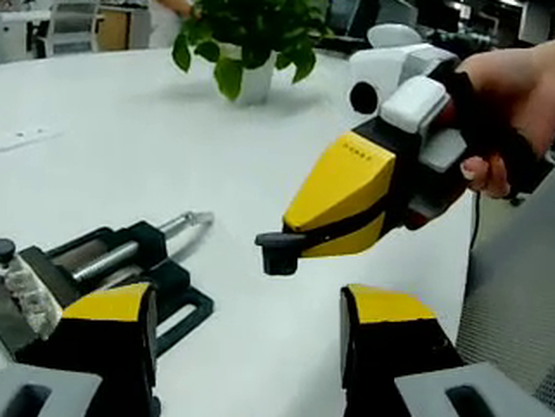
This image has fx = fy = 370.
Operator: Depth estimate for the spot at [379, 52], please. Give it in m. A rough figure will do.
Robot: 0.21 meters
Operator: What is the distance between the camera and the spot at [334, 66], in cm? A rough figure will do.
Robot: 159 centimeters
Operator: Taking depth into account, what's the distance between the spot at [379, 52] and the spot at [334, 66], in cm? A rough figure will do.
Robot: 149 centimeters
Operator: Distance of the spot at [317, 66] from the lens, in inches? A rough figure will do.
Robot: 60 inches
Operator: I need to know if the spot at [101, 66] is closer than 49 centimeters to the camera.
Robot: no
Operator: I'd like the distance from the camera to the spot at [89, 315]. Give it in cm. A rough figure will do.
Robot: 9 centimeters
